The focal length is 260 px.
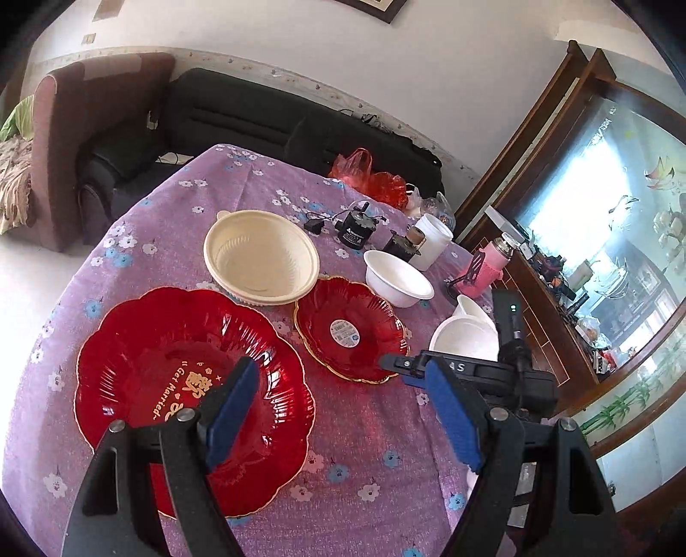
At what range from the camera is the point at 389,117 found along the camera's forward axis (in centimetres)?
144.8

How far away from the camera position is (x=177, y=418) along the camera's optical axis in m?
0.067

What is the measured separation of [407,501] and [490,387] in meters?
0.176

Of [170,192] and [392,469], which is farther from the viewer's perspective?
[170,192]

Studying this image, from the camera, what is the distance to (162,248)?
0.279 m

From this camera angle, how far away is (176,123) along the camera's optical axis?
1.010 metres

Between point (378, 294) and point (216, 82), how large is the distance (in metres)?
1.520

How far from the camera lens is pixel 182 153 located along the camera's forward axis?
1.116 m

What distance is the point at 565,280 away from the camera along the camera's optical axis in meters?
0.983

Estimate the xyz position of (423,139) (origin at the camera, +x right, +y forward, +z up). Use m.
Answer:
(0.564, 1.567, 1.047)

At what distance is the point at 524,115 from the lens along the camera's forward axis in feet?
4.474

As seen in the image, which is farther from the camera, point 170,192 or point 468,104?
point 468,104

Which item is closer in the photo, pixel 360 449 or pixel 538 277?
pixel 360 449

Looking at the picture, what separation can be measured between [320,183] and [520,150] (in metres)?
1.615

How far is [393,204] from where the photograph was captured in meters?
1.303

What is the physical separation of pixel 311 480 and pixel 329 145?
1481 millimetres

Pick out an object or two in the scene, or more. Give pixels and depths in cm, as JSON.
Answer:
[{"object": "cream bowl", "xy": [261, 257], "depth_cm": 35.7}, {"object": "desk", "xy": [239, 192], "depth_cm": 45.9}, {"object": "large red plate", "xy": [188, 385], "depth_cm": 20.3}]

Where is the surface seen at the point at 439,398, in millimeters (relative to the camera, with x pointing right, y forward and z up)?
(40, 97, -45)
